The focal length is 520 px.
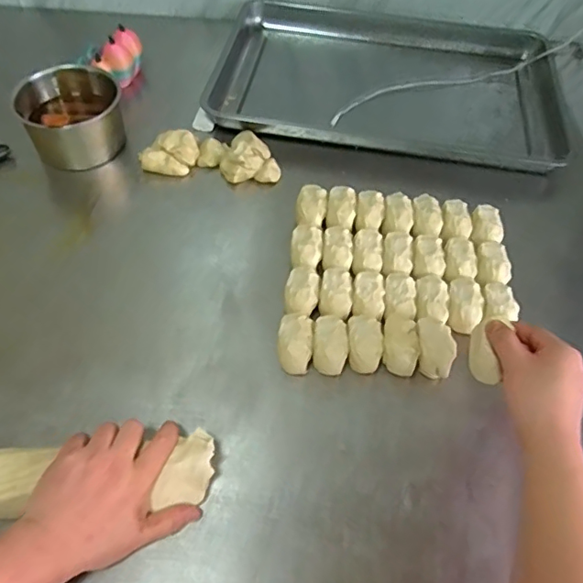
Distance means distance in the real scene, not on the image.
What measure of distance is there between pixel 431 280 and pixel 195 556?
16.59 inches

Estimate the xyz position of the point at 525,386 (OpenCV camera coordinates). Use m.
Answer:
(0.222, 0.090, 0.493)

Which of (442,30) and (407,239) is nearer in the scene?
(407,239)

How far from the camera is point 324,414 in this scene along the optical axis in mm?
597

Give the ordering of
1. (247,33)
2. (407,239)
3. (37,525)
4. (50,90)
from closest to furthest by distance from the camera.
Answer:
(37,525), (407,239), (50,90), (247,33)

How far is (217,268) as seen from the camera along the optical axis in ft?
2.382

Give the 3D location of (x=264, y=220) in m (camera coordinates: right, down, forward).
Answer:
(-0.041, -0.107, 0.786)

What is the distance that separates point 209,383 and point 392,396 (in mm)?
218

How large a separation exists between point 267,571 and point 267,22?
1055 millimetres

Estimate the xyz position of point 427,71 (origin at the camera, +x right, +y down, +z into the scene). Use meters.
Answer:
(0.289, -0.466, 1.102)

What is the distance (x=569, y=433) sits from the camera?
0.446 meters

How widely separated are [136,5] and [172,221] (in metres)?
0.690

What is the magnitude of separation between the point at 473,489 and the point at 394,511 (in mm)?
90

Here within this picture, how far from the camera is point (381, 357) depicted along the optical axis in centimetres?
62.1

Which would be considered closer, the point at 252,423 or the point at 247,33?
the point at 252,423

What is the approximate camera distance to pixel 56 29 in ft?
3.883

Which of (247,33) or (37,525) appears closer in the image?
(37,525)

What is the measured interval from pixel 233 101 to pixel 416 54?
0.429 m

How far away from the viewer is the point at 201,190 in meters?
0.839

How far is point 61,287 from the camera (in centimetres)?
70.3

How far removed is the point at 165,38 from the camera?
3.890 ft

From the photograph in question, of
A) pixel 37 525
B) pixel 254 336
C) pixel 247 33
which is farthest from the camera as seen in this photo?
pixel 247 33

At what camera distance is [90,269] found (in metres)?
0.727
